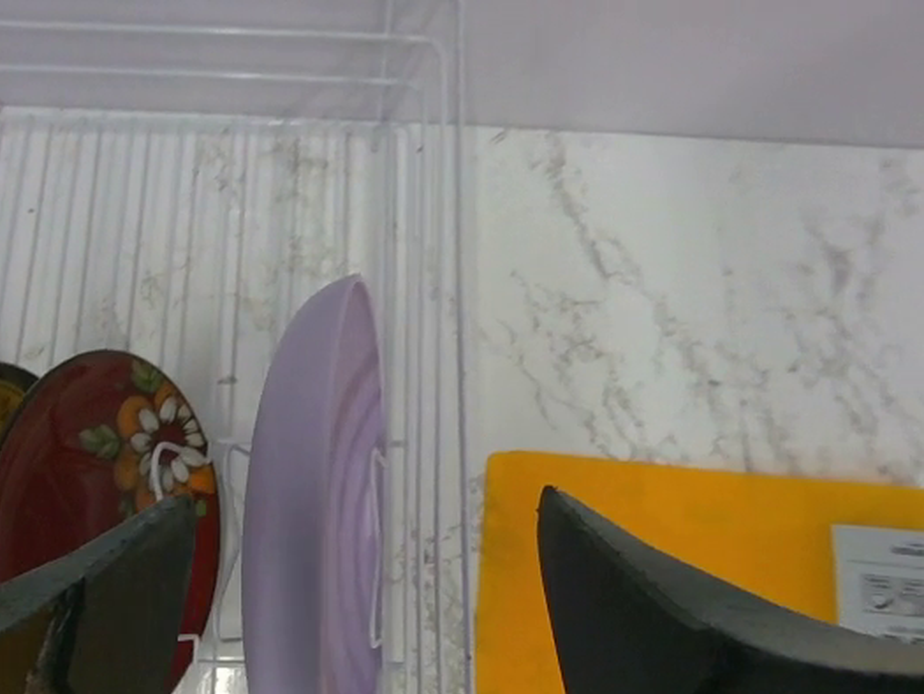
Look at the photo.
Pushing the pale lavender plate at [312, 511] to the dark red plate at [69, 471] moves it, in depth from the camera, farther
To reach the pale lavender plate at [312, 511], the dark red plate at [69, 471] would have to move horizontally in the image, toward the right.
